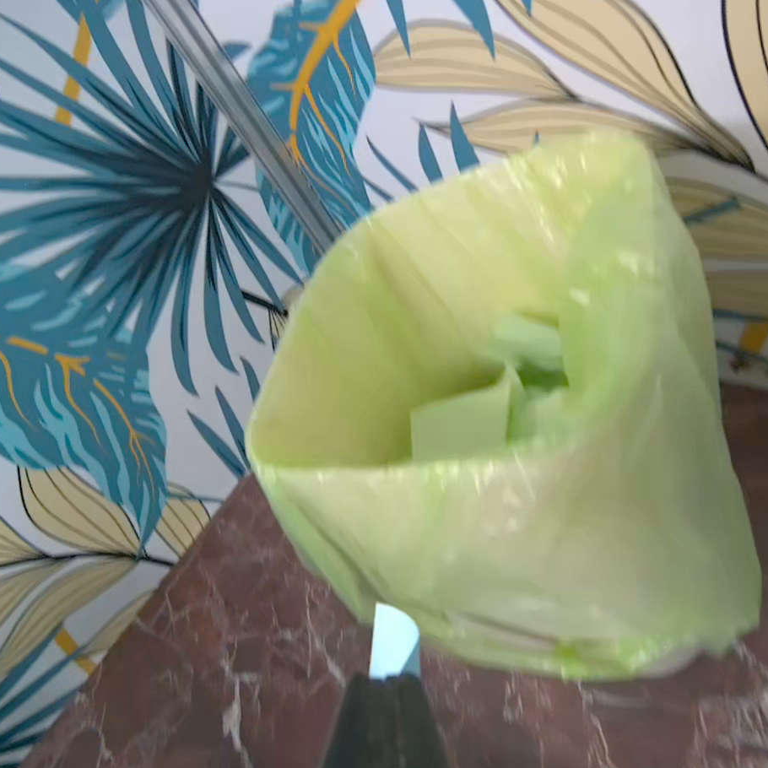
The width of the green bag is 20.2cm.
